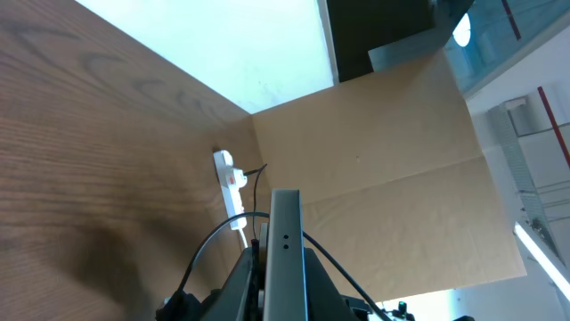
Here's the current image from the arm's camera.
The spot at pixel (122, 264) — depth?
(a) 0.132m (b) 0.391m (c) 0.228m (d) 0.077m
b
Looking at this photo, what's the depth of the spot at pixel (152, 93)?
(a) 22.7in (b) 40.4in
a
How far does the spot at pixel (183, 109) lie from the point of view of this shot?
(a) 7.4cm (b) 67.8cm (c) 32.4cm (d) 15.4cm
b
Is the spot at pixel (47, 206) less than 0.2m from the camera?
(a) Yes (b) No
b
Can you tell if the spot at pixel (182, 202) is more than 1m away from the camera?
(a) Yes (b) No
b
